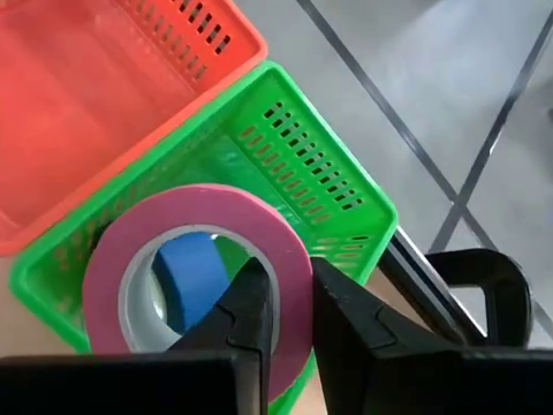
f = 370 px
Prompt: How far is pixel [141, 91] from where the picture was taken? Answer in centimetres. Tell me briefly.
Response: Pixel [141, 91] is at a depth of 20.5 cm.

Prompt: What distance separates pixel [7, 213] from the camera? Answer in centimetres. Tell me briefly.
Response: The z-distance from the camera to pixel [7, 213] is 15.8 cm.

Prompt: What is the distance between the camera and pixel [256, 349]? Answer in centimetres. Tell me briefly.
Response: Pixel [256, 349] sits 6.1 cm from the camera.

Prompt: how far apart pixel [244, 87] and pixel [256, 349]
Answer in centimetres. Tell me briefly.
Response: Measured point to point, pixel [244, 87] and pixel [256, 349] are 13.6 cm apart.

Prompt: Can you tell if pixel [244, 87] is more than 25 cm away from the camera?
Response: No.

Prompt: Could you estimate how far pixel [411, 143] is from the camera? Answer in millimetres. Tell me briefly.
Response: Relative to the camera, pixel [411, 143] sits at a depth of 1654 mm.

